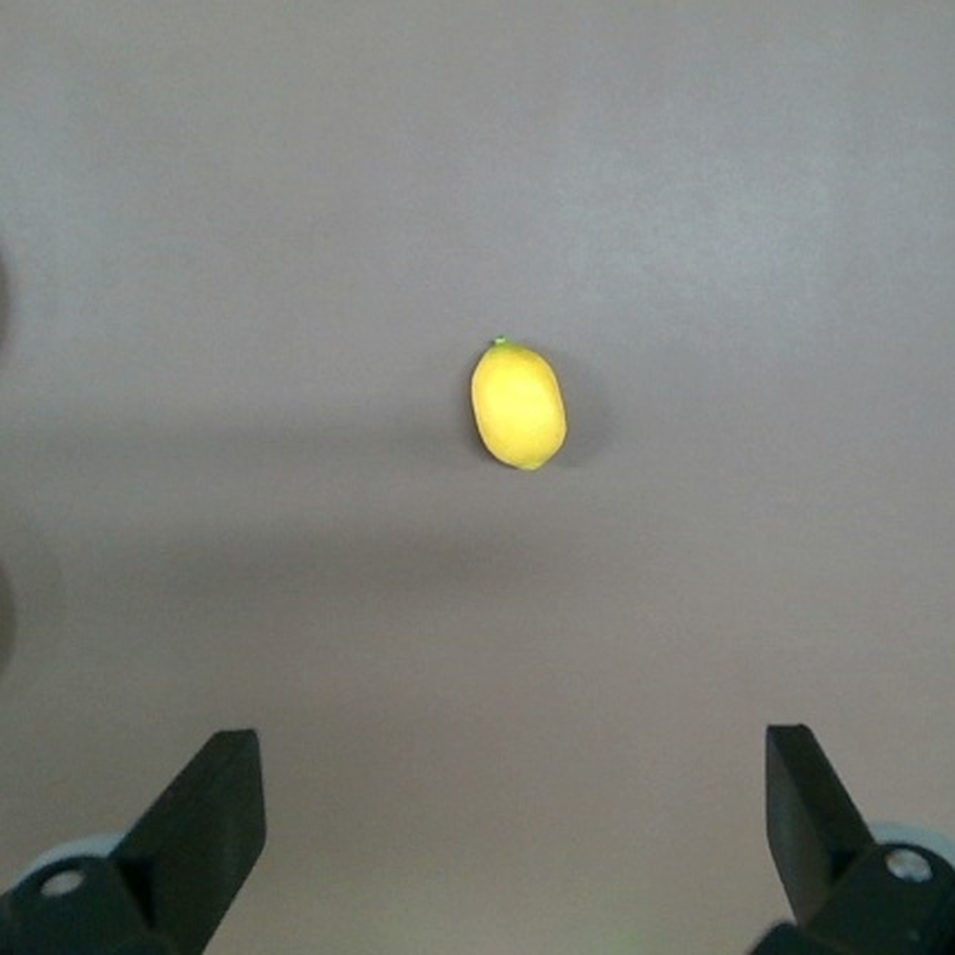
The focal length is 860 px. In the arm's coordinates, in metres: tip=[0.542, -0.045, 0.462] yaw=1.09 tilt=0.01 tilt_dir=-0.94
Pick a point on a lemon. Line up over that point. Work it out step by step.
Lemon: pixel (519, 413)
Where the gripper would land: (554, 437)
Error right in the picture ≈ -0.023 m
Error up in the picture ≈ 0.018 m
Picture right, in the arm's axes = (cos(yaw), sin(yaw)) = (cos(1.09), sin(1.09)) = (0.462, 0.887)
Picture up, in the arm's axes = (-sin(yaw), cos(yaw)) = (-0.887, 0.462)
Move = error right × picture right + error up × picture up = -0.023 × (0.462, 0.887) + 0.018 × (-0.887, 0.462) = (-0.027, -0.012) m
Goal = tip + move = (0.542, -0.045) + (-0.027, -0.012) = (0.515, -0.057) m
Length of the move = √((-0.027)² + (-0.012)²) = 0.030 m
Lined up to begin with (within 0.02 m)? 0.030 ≥ 0.02, so no
